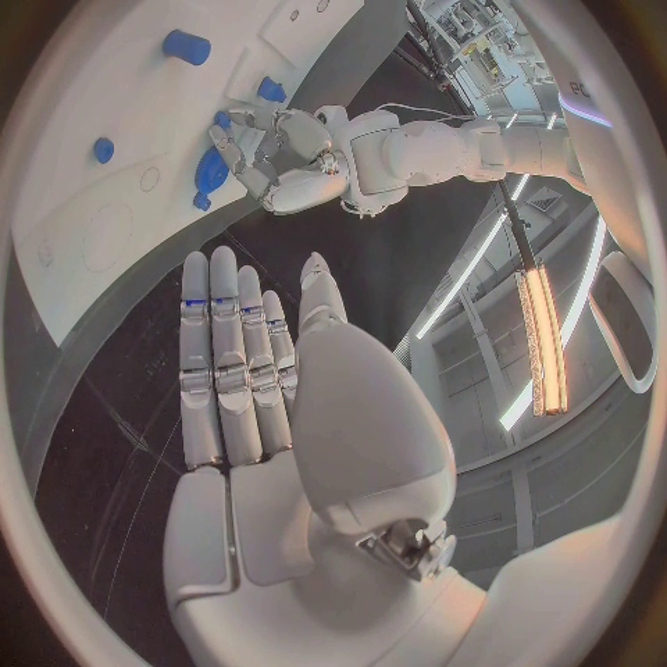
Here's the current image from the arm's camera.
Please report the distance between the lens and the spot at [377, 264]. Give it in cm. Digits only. 106.7
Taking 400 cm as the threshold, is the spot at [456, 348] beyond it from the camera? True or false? false
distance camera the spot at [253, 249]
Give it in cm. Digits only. 101.3
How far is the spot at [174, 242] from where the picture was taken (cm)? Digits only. 22.2
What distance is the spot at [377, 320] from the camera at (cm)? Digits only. 122.8
